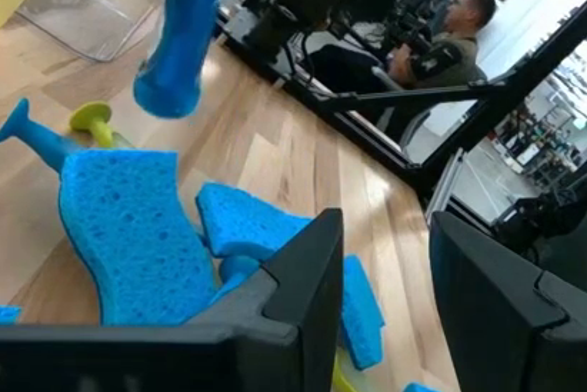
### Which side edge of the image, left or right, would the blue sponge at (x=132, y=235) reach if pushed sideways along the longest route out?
Right.

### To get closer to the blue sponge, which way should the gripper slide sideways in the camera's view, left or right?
Left.

